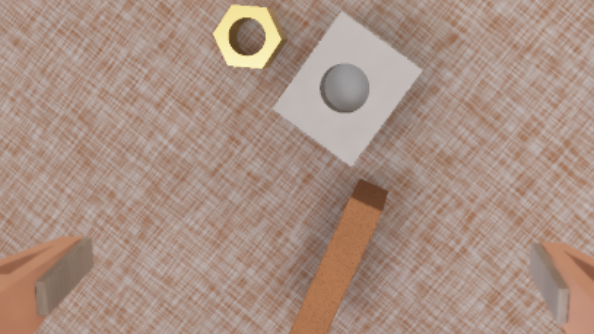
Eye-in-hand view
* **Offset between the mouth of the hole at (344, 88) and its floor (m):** 0.018 meters
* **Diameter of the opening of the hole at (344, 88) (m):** 0.028 meters
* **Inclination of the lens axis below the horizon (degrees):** 76 degrees
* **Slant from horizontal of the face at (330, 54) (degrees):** 0 degrees
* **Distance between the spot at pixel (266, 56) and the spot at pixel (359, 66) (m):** 0.077 meters
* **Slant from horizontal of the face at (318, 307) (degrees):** 0 degrees
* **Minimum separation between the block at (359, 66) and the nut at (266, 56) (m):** 0.026 meters
